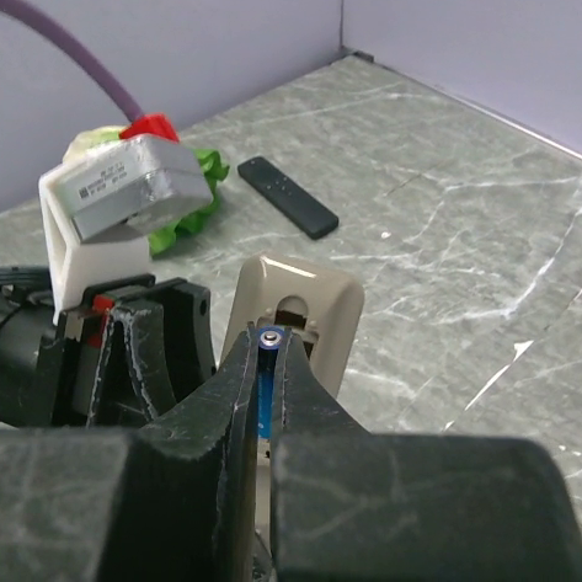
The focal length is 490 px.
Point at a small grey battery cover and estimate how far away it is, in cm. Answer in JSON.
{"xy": [302, 295], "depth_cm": 18.1}
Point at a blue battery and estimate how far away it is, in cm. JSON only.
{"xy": [272, 335], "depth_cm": 14.0}
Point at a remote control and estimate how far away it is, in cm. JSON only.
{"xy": [261, 175], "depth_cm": 57.5}
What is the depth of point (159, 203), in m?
0.16
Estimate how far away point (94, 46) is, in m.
0.56
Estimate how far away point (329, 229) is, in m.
0.52
